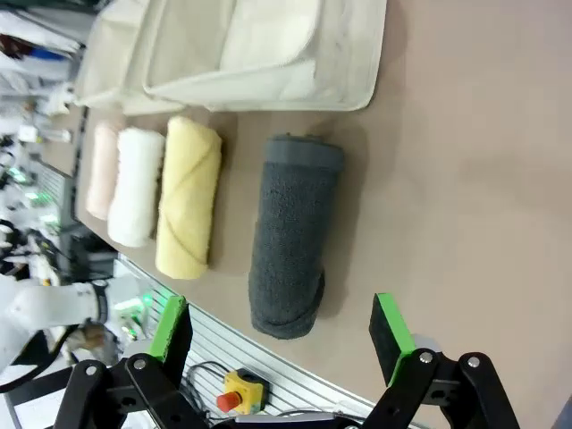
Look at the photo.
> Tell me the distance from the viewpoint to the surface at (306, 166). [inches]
11.3 in
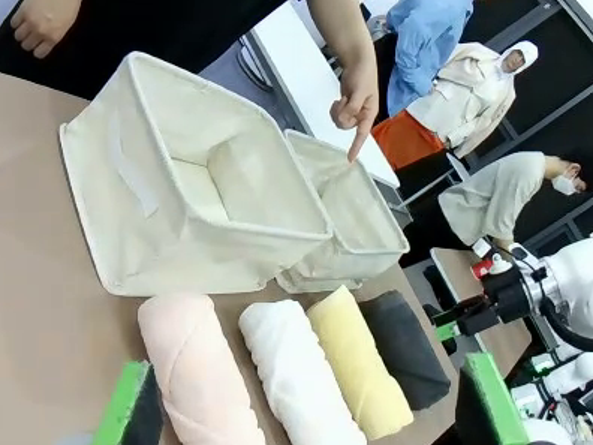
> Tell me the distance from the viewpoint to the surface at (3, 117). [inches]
20.1 in
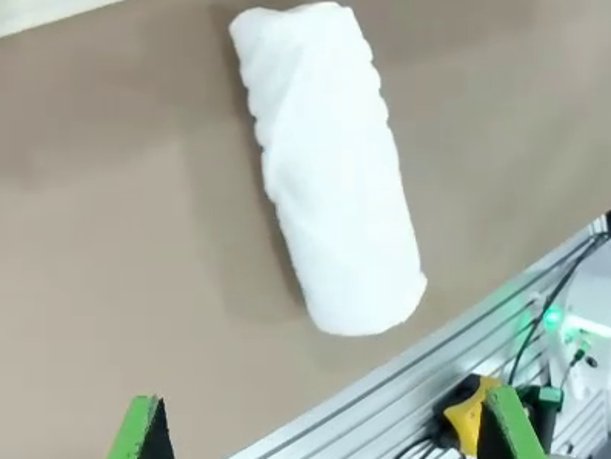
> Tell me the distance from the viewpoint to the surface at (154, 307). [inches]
13.2 in
